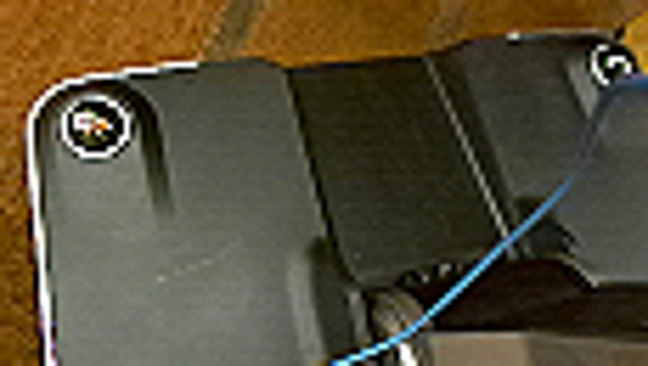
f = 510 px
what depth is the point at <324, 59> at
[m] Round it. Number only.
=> 0.82
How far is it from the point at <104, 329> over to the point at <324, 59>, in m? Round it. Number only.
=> 0.56
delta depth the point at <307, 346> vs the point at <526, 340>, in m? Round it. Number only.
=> 0.14
